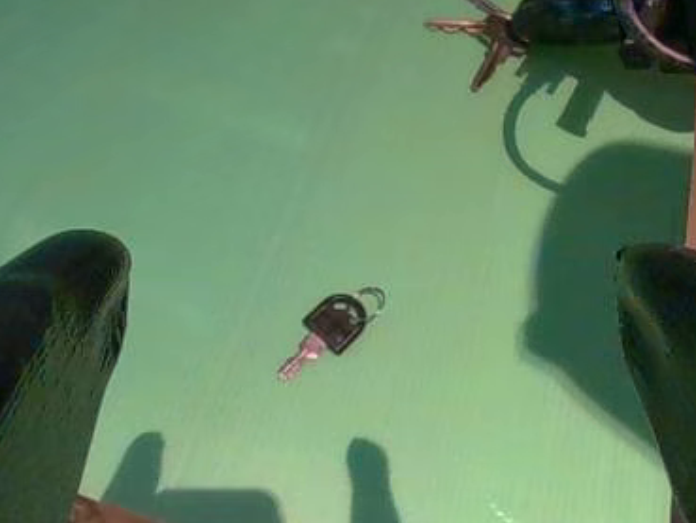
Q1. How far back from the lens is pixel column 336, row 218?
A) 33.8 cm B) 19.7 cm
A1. A

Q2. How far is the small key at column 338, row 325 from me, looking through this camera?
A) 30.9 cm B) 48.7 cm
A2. A

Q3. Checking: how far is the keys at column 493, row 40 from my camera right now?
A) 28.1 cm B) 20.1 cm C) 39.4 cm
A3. C

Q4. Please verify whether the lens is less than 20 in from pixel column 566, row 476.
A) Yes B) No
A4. A

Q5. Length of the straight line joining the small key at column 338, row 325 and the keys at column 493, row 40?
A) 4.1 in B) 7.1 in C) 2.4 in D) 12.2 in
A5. B

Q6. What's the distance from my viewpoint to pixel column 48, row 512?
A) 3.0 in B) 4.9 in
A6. A

